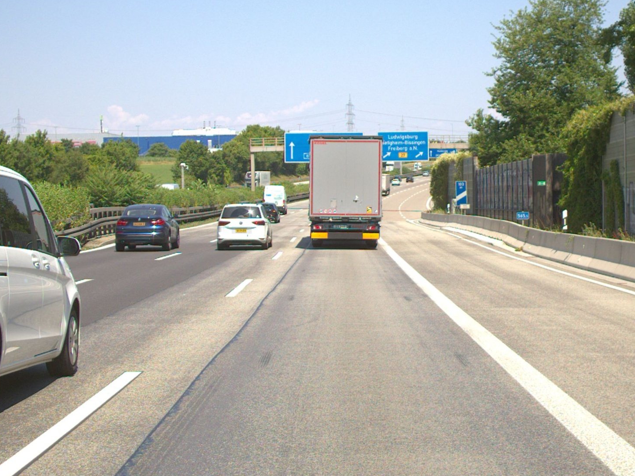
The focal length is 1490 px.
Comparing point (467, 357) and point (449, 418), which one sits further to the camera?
point (467, 357)

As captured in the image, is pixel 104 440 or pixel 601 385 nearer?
pixel 104 440

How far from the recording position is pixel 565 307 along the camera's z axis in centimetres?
2301

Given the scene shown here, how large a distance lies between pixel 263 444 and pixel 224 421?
1031 mm

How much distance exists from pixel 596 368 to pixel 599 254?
24.9 m

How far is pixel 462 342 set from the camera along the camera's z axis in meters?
17.0

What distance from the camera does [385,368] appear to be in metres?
14.1

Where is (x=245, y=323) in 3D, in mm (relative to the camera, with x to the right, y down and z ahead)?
(-915, 1081, 18969)

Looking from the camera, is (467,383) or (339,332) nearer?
(467,383)

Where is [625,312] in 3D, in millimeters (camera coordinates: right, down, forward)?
(4567, 1100, 21976)

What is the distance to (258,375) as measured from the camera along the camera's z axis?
532 inches

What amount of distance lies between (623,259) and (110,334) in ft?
65.9

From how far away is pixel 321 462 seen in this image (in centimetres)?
891

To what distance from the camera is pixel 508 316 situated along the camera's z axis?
20.8 meters

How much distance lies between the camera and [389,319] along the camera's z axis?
20.1 metres

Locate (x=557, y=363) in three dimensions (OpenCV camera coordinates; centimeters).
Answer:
(238, 124, 1474)

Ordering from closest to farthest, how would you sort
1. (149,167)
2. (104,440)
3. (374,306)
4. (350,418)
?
(104,440)
(350,418)
(374,306)
(149,167)

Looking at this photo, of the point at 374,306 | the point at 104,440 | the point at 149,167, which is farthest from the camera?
the point at 149,167

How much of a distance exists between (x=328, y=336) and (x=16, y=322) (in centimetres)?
711

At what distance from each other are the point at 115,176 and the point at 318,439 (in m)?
62.7

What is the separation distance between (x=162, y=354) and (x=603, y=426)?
603cm

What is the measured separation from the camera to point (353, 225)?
5103 cm

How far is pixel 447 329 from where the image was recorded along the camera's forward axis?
18789mm
